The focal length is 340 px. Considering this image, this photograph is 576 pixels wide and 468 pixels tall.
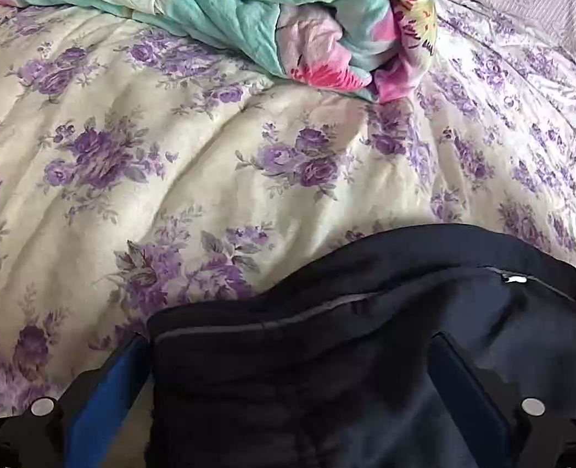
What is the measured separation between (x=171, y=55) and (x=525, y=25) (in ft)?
1.898

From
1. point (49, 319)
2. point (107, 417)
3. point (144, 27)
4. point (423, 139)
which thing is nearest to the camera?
point (107, 417)

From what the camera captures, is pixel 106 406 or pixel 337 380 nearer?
pixel 106 406

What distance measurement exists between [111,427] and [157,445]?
0.084ft

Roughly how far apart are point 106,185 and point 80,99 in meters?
0.059

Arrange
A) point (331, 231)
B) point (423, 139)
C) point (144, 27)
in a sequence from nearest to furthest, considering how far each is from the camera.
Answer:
1. point (331, 231)
2. point (144, 27)
3. point (423, 139)

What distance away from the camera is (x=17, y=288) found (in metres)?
0.100

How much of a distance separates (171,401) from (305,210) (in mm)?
96

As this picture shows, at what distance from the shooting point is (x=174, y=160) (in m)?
0.144

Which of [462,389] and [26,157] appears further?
[26,157]

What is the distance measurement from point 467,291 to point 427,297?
30 mm

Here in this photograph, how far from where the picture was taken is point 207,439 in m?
0.084

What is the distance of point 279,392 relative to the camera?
9.7 cm

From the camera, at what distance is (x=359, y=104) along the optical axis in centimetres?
20.3

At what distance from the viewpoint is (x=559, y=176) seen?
349 millimetres

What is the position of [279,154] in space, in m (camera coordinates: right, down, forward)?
(-0.004, -0.039, 0.165)

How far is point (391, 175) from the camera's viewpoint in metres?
0.176

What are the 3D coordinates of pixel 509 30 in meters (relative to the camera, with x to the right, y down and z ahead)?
(0.353, -0.329, 0.382)

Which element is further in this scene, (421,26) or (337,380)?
(421,26)

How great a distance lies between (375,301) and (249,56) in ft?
0.541

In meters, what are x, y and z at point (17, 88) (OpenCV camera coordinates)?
(-0.149, -0.082, 0.129)

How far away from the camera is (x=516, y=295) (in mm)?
181

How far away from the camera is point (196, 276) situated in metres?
0.127
